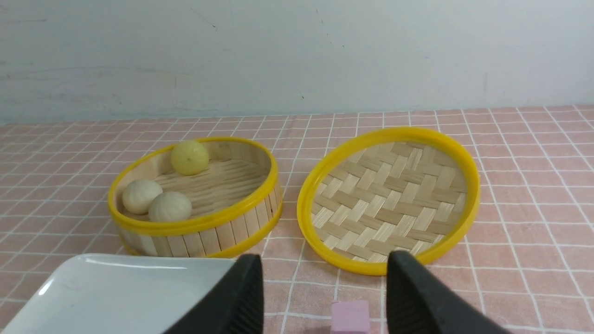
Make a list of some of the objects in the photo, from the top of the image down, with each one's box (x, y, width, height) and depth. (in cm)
- round woven basket lid: [297, 127, 182, 149], 53.0 cm
- round woven basket: [108, 138, 175, 119], 57.0 cm
- white ball: [122, 179, 41, 36], 55.4 cm
- white ball: [148, 192, 44, 30], 51.7 cm
- white tray: [2, 254, 232, 80], 48.4 cm

